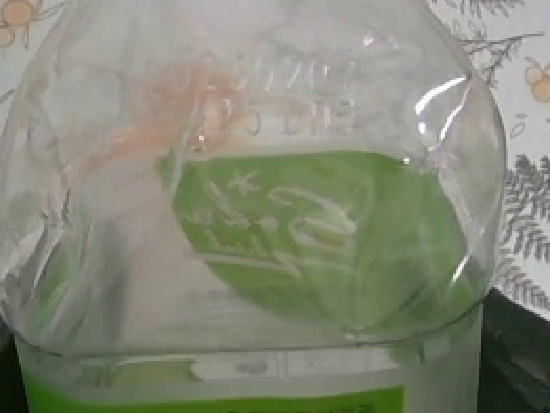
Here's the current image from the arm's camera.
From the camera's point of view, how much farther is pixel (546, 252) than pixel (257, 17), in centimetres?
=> around 27.1 cm
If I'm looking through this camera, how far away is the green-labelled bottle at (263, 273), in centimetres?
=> around 7.8 cm
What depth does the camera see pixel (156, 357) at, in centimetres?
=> around 7.9 cm
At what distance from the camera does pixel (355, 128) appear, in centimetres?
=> around 8.0 cm
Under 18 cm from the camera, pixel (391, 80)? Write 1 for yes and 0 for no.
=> 1
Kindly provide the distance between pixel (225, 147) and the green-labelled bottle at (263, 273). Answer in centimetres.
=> around 1.2 cm
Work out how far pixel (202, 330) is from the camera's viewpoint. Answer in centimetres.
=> around 7.9 cm
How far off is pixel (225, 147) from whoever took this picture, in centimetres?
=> around 7.9 cm
